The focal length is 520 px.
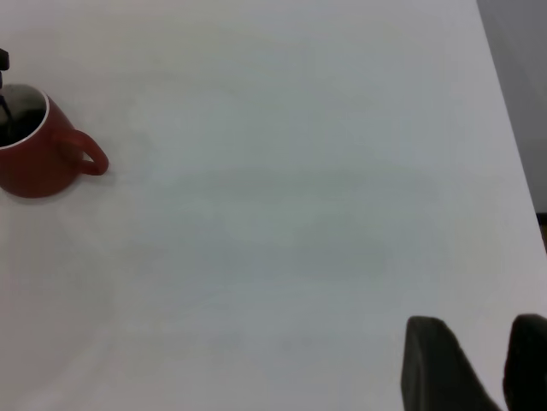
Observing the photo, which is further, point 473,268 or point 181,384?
point 473,268

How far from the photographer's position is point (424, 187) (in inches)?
21.44

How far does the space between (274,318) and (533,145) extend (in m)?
0.81

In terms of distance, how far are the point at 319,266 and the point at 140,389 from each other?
0.19 m

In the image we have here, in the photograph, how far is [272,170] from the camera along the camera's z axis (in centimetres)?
55.2

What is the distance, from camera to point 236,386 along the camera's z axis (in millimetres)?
448

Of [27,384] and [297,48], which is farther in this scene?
[297,48]

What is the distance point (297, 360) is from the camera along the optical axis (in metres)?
0.46

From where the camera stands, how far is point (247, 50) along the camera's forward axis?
0.63 m

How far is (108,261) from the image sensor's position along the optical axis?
0.50 m

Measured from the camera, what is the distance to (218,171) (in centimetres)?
55.1

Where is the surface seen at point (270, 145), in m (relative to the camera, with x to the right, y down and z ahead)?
(0.002, -0.071, 0.568)

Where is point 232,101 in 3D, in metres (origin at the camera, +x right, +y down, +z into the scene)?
(-0.042, -0.124, 0.596)

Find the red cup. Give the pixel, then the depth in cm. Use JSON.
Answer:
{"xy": [38, 163], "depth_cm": 49.0}

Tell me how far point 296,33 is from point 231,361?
15.94 inches

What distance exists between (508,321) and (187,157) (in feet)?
1.16

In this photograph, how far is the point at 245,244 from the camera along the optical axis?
0.51 meters
